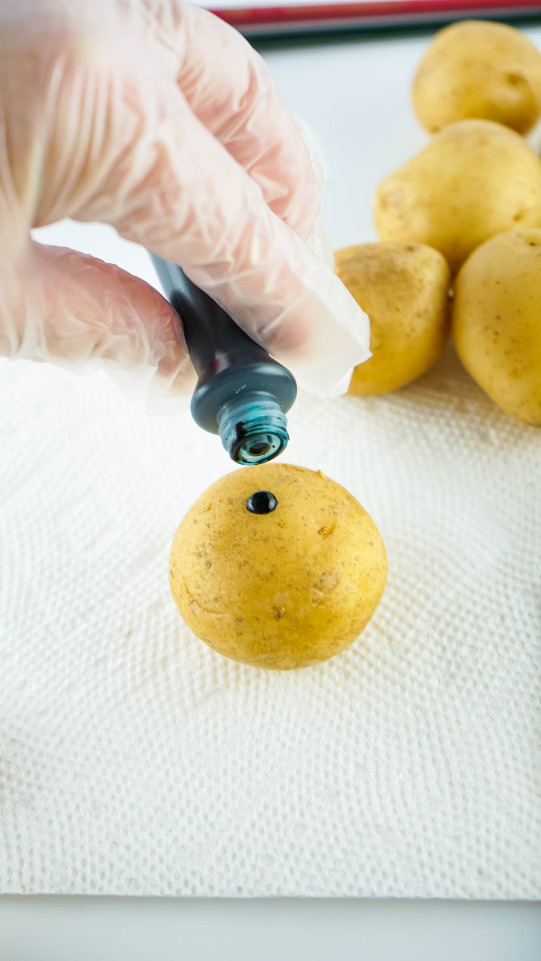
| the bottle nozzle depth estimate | 0.200 metres |
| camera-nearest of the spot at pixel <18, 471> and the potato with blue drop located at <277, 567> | the potato with blue drop located at <277, 567> |
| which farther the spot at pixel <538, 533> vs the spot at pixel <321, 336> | the spot at pixel <538, 533> |
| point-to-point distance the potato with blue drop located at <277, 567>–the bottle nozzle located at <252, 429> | 0.038 metres |
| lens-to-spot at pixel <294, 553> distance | 0.226 metres |
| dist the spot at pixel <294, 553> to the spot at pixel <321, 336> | 0.048 metres |
